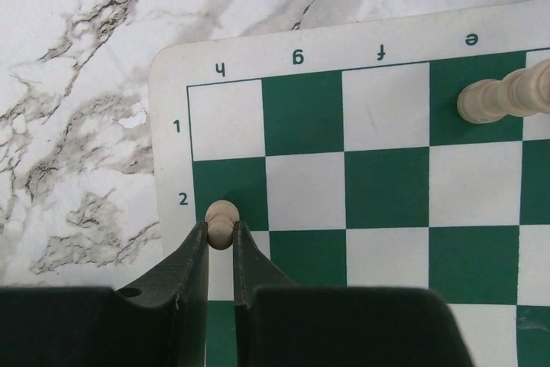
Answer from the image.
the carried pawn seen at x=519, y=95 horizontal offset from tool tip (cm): right by 9.8
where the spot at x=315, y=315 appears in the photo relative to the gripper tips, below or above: below
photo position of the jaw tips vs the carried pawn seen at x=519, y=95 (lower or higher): lower
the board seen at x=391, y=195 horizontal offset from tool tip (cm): right by 7.9
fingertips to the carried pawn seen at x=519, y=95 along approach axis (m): 0.008
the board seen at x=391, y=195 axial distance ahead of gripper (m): 0.014
